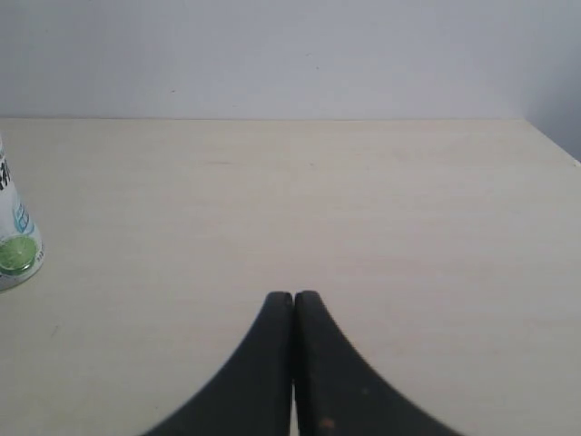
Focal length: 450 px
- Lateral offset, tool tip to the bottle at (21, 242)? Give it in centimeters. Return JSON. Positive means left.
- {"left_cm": 21.0}
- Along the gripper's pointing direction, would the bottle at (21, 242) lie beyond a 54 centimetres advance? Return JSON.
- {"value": false}
